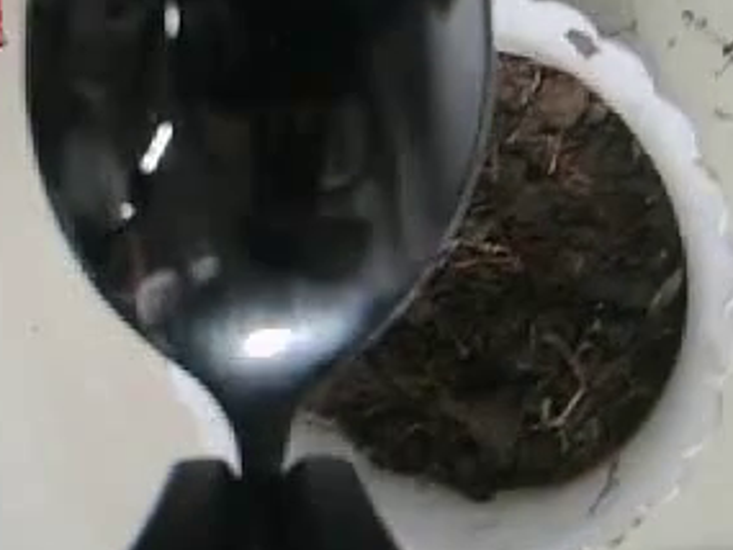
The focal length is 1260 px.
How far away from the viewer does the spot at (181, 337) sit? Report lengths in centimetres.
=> 10.8 centimetres
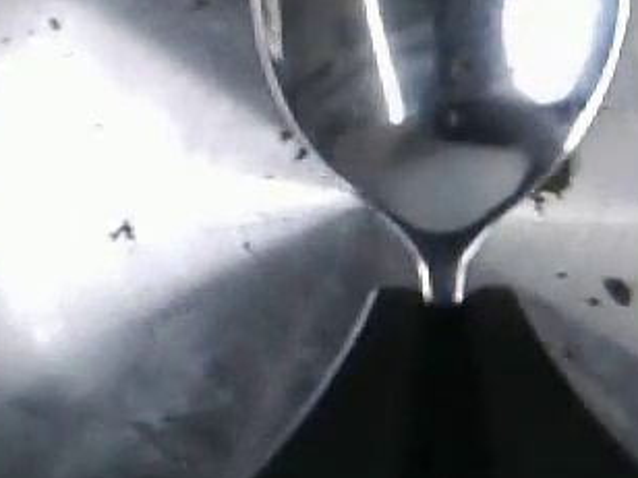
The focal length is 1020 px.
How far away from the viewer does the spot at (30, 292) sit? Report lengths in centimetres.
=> 19.0 centimetres
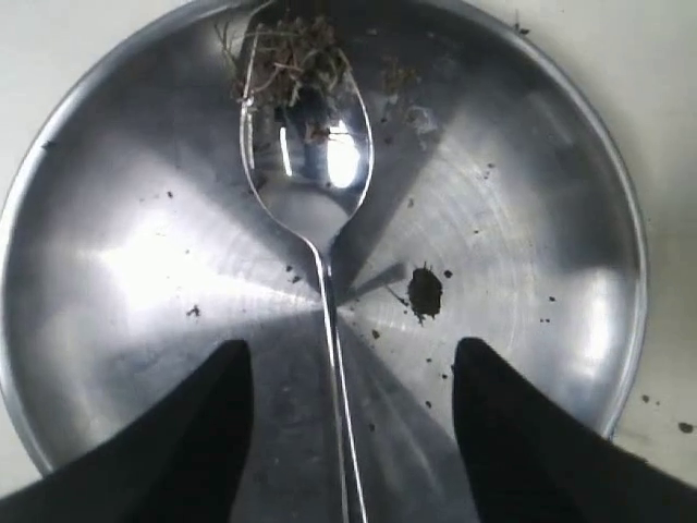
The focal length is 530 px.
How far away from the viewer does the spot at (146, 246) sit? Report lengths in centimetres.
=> 16.7 centimetres
